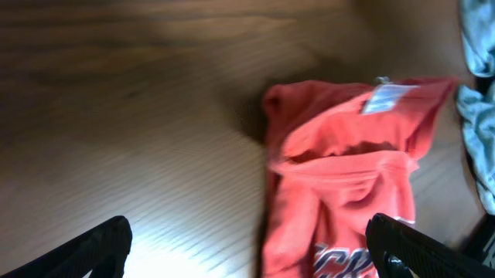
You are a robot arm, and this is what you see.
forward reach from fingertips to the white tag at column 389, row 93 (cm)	11.6
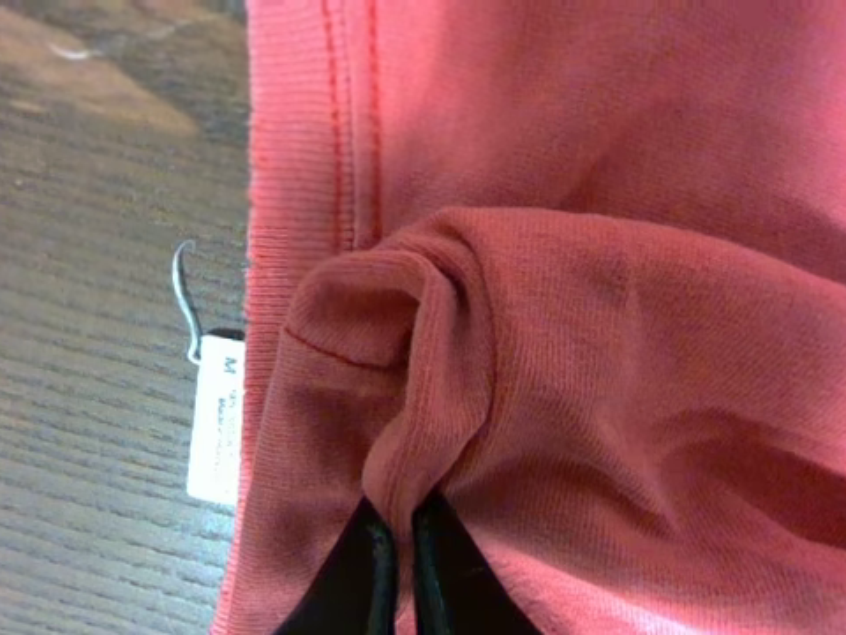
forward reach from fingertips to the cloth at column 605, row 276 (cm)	1.2
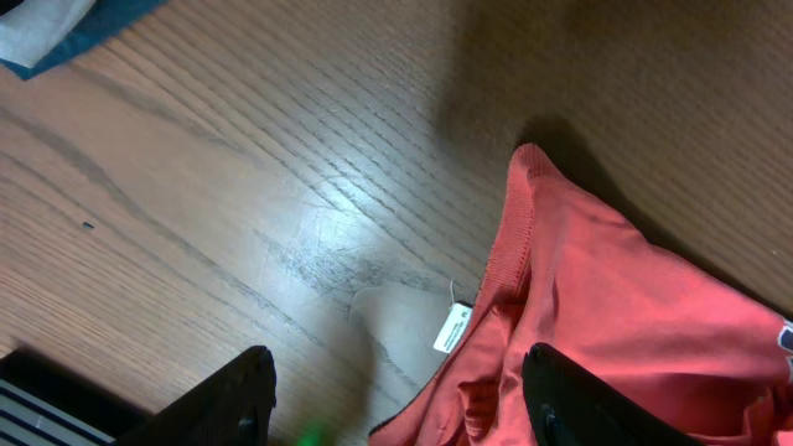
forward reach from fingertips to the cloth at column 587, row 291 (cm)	9.1
